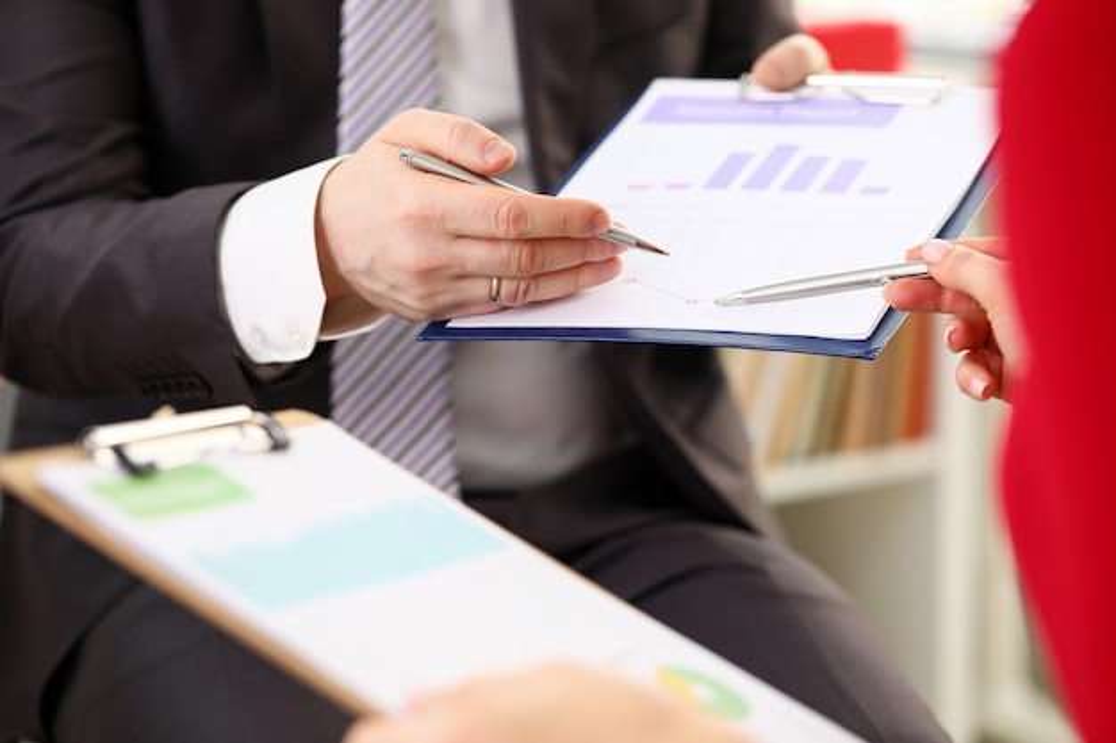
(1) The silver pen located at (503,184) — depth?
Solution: 110 cm
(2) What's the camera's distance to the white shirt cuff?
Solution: 115 cm
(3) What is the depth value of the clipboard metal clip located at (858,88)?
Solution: 126 cm
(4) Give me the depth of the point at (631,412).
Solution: 128 cm
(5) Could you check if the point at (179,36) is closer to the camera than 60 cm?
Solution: No
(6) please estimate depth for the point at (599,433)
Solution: 132 cm
